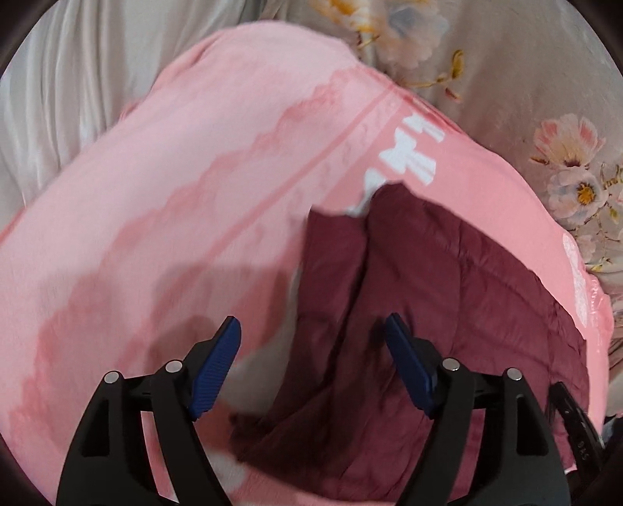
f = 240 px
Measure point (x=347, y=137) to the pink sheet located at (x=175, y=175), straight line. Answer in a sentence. The 3D distance between point (x=347, y=137) and the pink sheet located at (x=175, y=175) comes to 21.0 centimetres.
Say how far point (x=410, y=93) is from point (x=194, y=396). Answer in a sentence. A string stretched from point (x=410, y=93) to point (x=194, y=396) would measure 57.7 centimetres.
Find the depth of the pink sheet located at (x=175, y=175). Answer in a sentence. The distance from the camera to the pink sheet located at (x=175, y=175) comes out to 19.1 centimetres.
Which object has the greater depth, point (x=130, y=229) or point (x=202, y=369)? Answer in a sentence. Of the pair point (x=130, y=229) and point (x=202, y=369), the one farther out is point (x=130, y=229).
